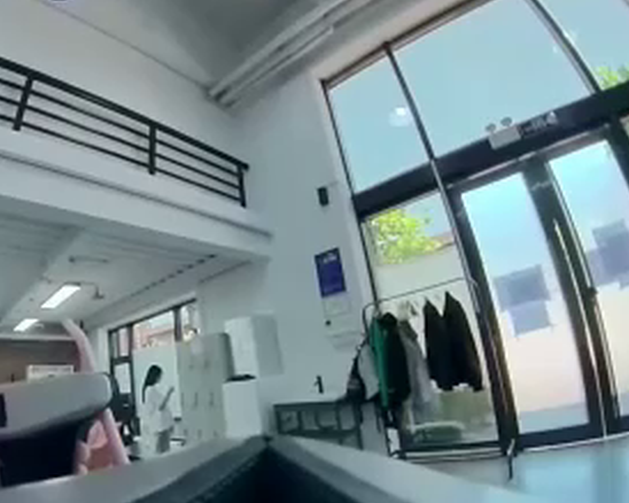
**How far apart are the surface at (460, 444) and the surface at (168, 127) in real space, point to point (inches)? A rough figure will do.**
~167 in

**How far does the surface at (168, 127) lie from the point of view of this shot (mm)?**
~3407 mm

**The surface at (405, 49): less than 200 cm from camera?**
no

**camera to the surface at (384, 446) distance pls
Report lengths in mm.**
~2753 mm

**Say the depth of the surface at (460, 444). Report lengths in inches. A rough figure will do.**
~109 in

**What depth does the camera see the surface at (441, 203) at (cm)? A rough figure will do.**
~324 cm

